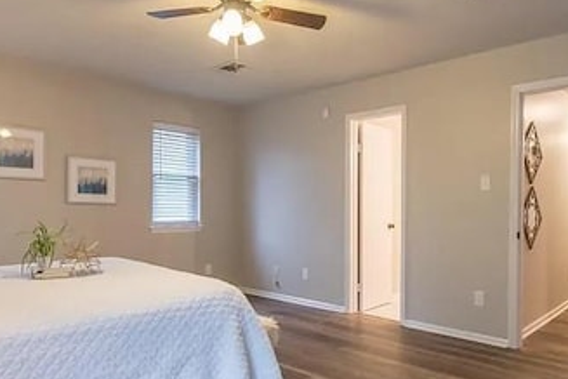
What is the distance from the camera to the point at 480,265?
356 centimetres

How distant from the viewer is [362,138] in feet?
15.4

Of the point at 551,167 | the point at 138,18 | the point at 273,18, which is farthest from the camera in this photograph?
the point at 551,167

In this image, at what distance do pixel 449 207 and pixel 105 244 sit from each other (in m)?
3.40

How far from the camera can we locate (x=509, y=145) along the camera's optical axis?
340cm

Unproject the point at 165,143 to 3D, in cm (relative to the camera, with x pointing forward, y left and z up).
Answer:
(538, 126, 50)

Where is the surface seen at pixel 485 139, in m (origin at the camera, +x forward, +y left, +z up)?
(3.56, -1.68, 0.41)

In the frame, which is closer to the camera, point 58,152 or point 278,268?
point 58,152

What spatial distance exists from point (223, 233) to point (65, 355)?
3.99 metres

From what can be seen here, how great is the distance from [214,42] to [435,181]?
217cm

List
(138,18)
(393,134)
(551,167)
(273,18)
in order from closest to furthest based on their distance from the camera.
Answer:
(273,18), (138,18), (551,167), (393,134)

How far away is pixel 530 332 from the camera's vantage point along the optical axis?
12.1 ft

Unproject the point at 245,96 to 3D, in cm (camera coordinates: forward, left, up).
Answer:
(542, 39, 106)

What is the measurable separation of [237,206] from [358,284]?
6.62ft

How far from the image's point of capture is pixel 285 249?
532cm

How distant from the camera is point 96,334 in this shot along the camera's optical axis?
1.91 m

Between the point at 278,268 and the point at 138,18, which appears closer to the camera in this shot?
the point at 138,18

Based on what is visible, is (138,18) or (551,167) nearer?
(138,18)

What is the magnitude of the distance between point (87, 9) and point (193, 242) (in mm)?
2940

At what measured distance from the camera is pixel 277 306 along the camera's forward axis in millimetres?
5035

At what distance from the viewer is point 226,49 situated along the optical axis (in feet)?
12.8

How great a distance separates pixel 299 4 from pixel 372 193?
2.41m

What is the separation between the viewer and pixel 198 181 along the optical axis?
18.5ft
